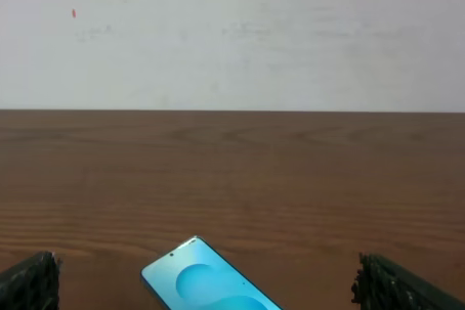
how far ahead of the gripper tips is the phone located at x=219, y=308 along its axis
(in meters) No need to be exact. 0.11
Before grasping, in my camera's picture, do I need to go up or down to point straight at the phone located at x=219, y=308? down
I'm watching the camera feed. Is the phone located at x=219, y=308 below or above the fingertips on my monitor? below
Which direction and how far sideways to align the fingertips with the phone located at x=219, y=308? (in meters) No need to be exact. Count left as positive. -0.01
